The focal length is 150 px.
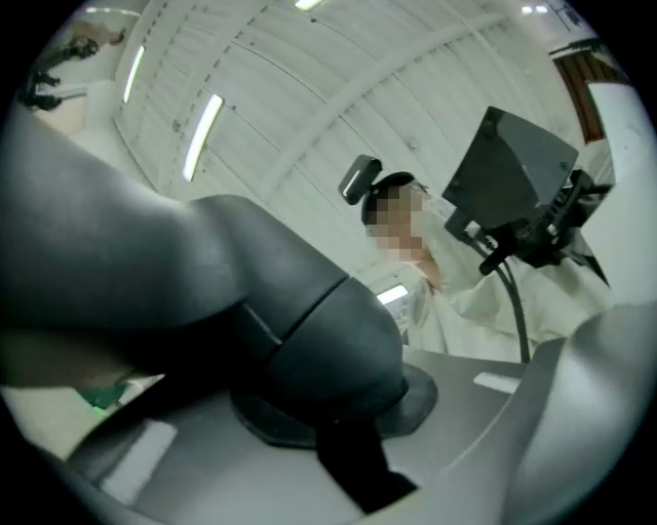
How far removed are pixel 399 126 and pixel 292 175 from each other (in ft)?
4.11

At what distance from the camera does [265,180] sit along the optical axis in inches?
65.85

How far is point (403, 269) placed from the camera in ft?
6.29

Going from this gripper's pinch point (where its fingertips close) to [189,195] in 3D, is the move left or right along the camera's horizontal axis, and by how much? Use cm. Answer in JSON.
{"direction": "left", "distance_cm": 233.4}

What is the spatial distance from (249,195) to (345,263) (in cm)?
156.5

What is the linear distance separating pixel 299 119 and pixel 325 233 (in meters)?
1.33

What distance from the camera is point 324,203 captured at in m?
1.73

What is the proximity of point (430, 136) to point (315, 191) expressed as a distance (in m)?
1.36

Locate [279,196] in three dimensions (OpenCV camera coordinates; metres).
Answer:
(-0.587, -0.799, 1.789)

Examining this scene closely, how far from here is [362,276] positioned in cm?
212.2

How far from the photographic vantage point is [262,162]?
1.56 meters

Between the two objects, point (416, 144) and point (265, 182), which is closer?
point (416, 144)

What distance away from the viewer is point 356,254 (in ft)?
6.56

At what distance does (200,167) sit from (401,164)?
2665 mm

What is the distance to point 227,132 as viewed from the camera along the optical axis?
4.534 feet

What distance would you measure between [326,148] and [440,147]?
117.9 cm

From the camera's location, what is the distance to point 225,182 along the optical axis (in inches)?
69.48

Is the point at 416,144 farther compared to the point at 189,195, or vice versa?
the point at 189,195

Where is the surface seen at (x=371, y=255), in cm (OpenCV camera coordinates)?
(56.7, -6.6, 196.4)

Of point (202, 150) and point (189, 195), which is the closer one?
point (202, 150)

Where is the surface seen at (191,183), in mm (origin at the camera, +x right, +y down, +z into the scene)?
(-2179, -1254, 1856)

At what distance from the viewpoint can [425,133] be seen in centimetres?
112.0

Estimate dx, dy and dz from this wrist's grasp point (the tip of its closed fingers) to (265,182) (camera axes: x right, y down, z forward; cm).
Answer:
(-75.4, -100.7, 157.0)

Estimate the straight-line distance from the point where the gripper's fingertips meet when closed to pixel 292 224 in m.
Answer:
1.98
